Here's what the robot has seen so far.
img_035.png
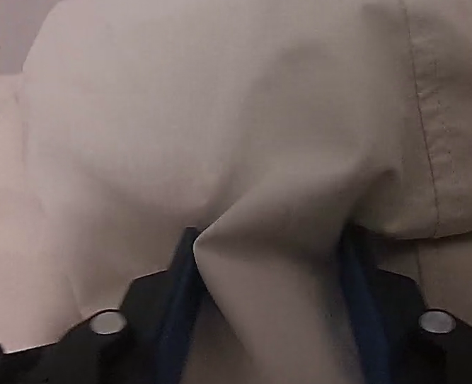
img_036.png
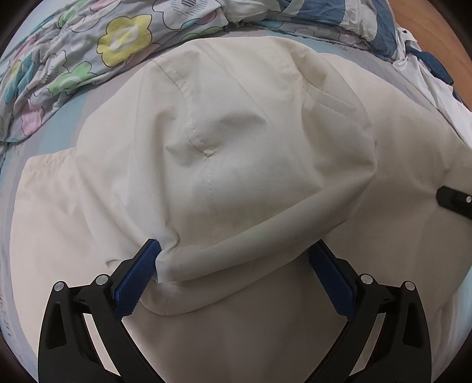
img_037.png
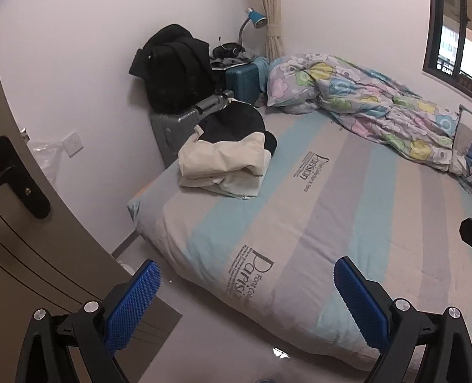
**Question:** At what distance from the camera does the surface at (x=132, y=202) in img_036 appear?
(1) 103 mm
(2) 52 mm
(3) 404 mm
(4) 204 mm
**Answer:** 1

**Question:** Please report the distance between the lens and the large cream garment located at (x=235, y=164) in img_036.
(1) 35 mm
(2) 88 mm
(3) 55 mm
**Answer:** 2

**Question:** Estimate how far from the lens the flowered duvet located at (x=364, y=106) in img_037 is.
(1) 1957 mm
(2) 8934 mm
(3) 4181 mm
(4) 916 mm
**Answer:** 4

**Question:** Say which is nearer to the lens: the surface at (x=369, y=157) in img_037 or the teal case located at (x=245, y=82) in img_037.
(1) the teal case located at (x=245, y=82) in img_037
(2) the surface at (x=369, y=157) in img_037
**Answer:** 2

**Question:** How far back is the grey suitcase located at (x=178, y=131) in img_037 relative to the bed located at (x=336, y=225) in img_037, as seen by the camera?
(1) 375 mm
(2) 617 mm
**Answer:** 1

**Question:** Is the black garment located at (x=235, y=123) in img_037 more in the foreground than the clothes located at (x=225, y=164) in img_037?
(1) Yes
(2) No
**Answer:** 2

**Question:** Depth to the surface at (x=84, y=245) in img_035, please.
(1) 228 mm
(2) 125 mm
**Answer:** 2

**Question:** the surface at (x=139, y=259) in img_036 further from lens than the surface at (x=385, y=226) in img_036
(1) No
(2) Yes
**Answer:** 1

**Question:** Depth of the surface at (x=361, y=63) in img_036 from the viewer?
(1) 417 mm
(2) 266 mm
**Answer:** 2

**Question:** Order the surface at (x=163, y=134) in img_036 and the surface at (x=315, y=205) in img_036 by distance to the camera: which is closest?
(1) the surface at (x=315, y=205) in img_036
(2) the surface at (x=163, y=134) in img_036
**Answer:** 1

